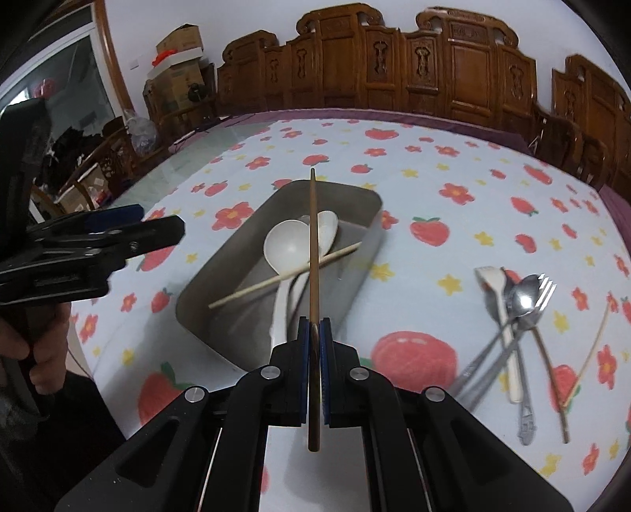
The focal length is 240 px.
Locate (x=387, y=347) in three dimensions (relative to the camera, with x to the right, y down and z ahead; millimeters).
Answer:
(60, 68, 187)

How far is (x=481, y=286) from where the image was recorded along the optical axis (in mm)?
204

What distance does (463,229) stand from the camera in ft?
0.846

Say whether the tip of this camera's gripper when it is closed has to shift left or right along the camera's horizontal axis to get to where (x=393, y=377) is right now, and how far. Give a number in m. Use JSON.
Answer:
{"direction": "right", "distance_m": 0.061}

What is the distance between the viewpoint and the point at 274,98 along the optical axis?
1306mm

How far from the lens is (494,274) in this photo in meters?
0.188

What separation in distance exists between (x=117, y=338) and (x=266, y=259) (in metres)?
0.232

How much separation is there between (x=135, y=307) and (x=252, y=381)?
0.956ft

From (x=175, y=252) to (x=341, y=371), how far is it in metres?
0.328

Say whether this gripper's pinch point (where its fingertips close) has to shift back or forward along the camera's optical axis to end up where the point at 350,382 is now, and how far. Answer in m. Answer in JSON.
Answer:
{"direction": "back", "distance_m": 0.055}

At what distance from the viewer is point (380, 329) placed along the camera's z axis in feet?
0.651

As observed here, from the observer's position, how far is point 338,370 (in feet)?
0.274

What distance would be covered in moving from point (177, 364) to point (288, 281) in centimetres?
14.4

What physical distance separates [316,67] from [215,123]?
795mm

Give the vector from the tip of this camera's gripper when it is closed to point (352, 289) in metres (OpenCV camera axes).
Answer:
(0.032, -0.016, 0.079)

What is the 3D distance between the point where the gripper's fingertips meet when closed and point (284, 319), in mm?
69

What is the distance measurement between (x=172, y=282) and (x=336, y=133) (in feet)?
1.583

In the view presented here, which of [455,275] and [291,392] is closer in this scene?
[291,392]

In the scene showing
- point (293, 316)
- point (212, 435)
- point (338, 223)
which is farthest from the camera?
point (338, 223)

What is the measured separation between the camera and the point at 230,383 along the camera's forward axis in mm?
184

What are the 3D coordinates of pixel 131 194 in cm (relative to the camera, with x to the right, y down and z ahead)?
(-57.1, -22.3, 57.7)

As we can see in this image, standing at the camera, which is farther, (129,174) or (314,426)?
(129,174)

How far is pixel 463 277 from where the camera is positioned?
215 millimetres

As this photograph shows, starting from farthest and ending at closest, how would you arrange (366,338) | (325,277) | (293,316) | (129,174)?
(129,174) → (325,277) → (293,316) → (366,338)

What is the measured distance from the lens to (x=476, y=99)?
742mm

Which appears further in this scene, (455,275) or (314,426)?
(455,275)

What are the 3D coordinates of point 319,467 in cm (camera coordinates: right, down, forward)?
(0.4, 14.6, 13.1)
